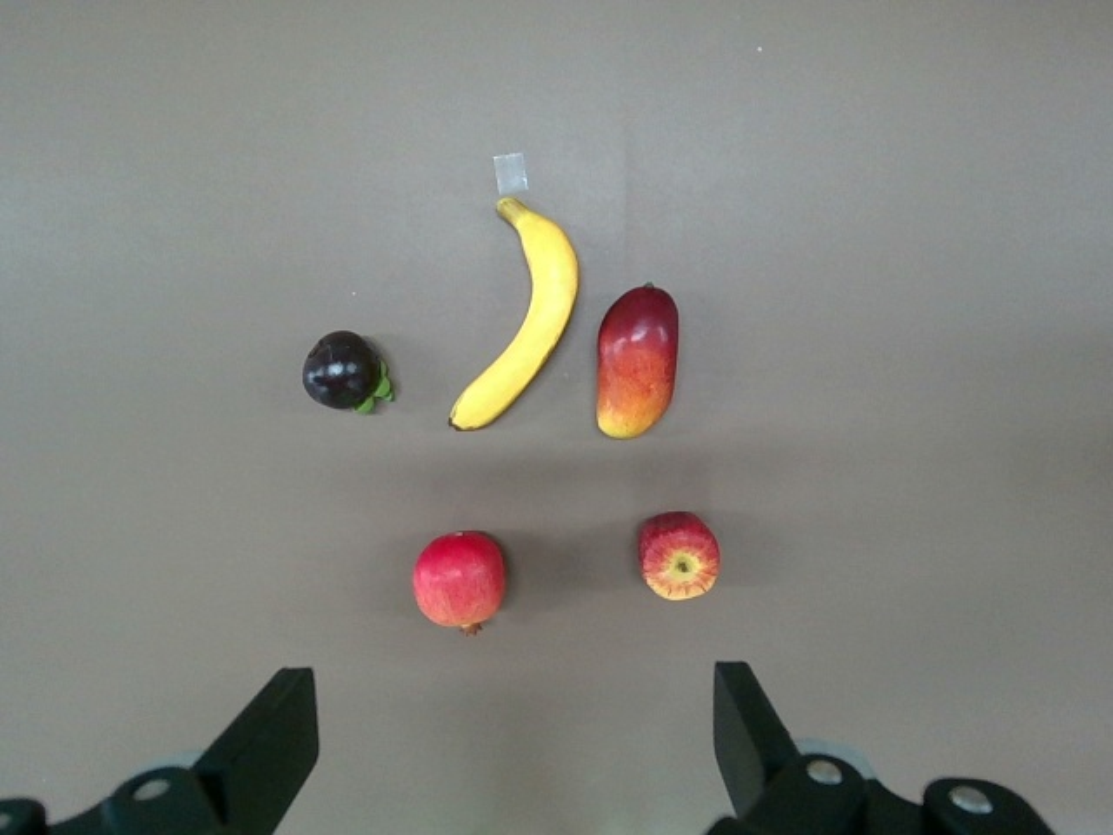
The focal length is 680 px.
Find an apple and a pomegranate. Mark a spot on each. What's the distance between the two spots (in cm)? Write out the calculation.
Apple: pixel (679, 547), depth ~ 53.3 cm
Pomegranate: pixel (458, 569), depth ~ 54.0 cm
Difference in the image plane ~ 17.7 cm
Depth difference = 54.0 - 53.3 = 0.7 cm
Straight-line distance = sqrt(difference in the image plane**2 + depth difference**2) = sqrt(17.7**2 + 0.7**2) = 17.7 cm
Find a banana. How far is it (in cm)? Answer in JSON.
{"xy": [550, 256], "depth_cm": 52.3}
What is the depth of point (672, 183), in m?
0.539
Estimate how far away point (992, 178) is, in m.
0.531
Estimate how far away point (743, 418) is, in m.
0.572
